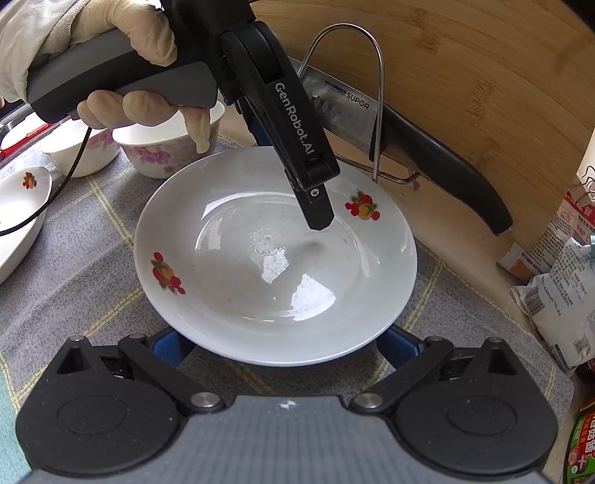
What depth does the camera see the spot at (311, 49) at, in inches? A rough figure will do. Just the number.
7
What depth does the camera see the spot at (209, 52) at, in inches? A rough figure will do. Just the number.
5
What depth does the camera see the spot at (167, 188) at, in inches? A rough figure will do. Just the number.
6
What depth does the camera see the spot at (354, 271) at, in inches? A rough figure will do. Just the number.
7
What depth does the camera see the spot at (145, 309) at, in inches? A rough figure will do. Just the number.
6
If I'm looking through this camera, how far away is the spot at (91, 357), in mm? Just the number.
65
